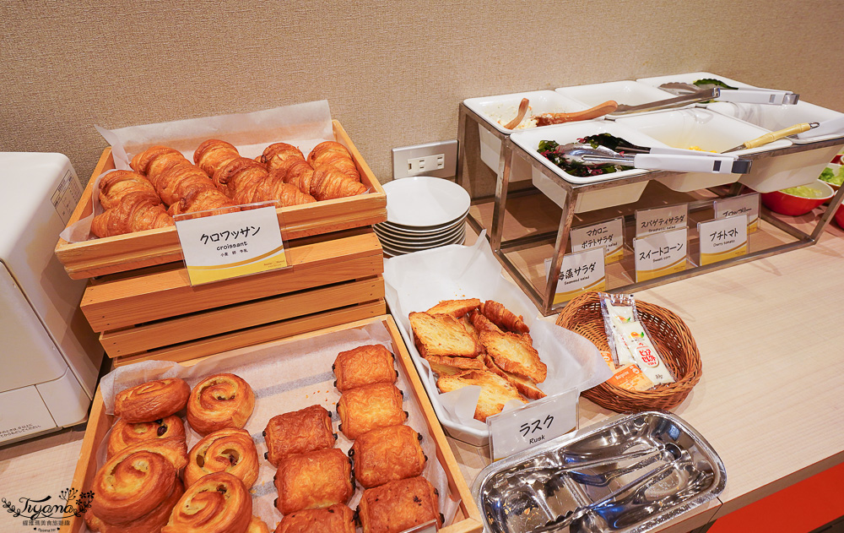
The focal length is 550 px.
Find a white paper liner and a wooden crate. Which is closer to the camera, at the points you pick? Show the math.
White paper liner: at (206, 127), depth ≈ 79.2 cm
Wooden crate: at (170, 239), depth ≈ 60.1 cm
Compare the depths: 60.1 < 79.2
Closer: wooden crate
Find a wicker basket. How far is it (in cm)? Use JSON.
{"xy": [660, 336], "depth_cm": 77.9}
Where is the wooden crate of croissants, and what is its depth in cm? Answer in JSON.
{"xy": [235, 306], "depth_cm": 66.9}
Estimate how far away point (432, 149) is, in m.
0.98
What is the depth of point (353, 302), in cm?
71.5
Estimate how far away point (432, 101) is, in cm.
92.8
